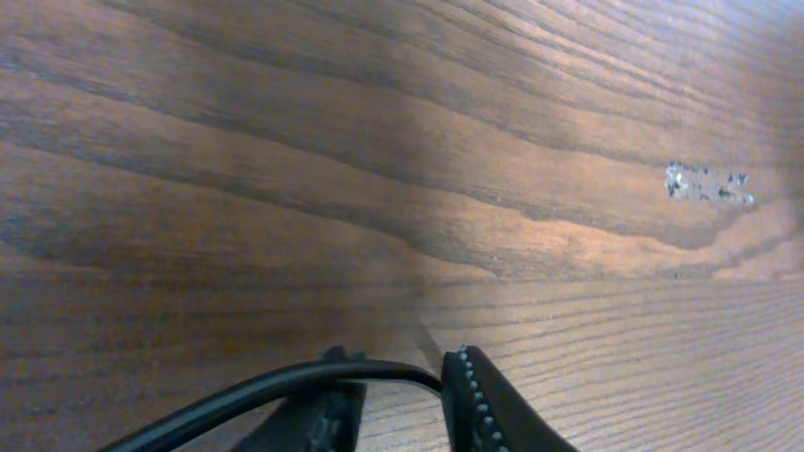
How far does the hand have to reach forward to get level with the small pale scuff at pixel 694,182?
10.8 cm

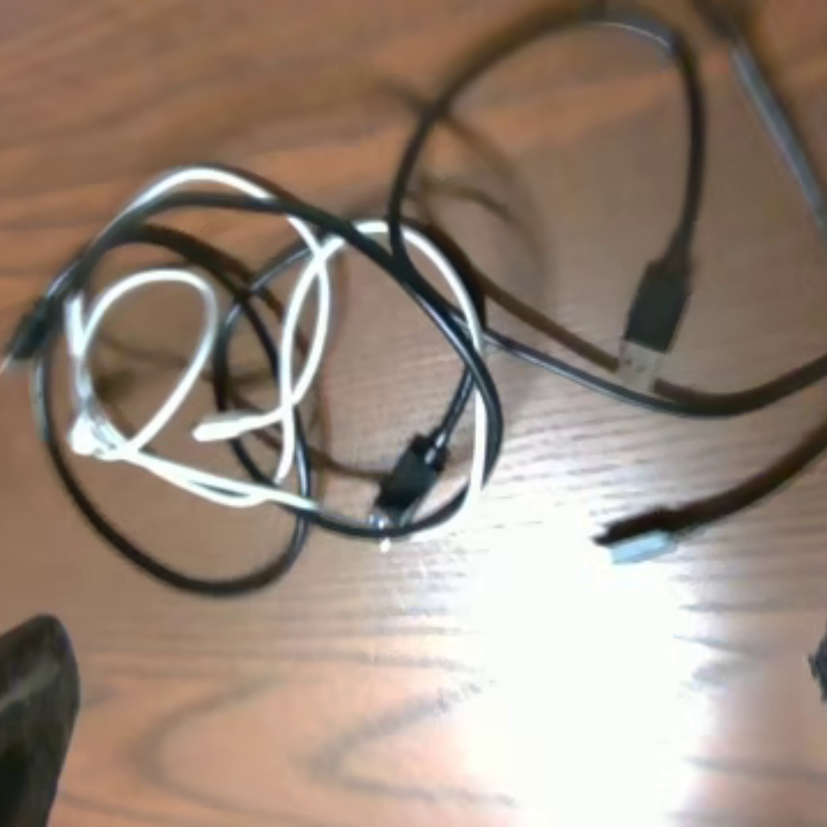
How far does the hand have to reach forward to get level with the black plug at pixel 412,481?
16.0 cm

